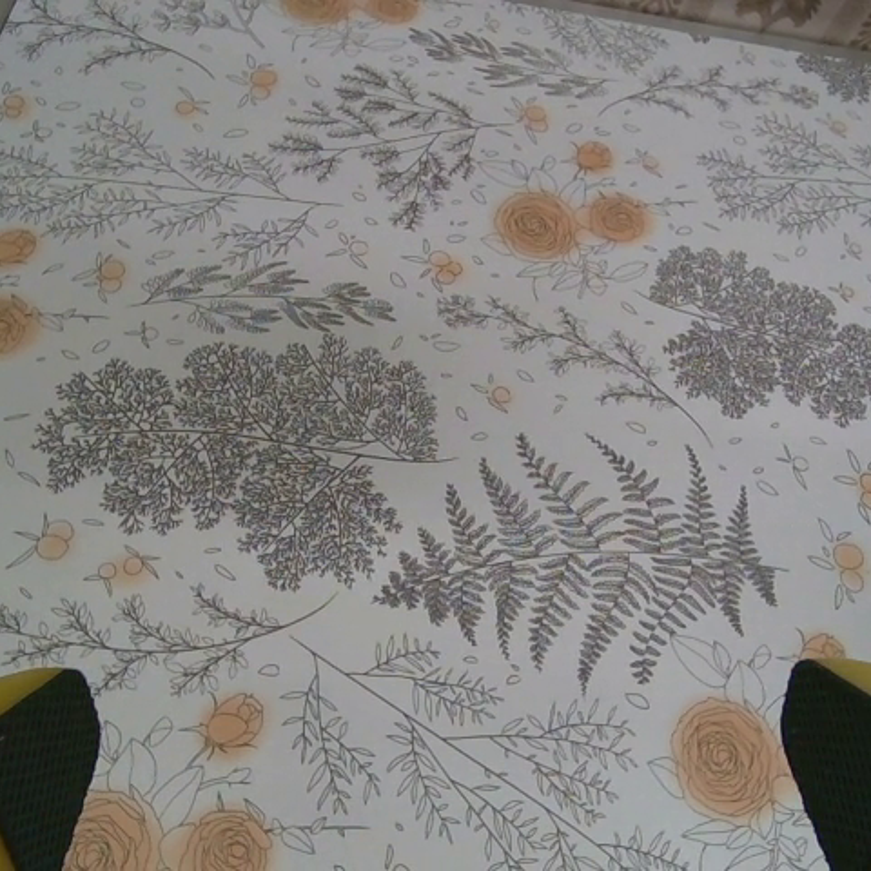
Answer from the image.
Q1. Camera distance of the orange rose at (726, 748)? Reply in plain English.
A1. 25.4 centimetres.

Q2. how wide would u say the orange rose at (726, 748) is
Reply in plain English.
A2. About 3.9 centimetres.

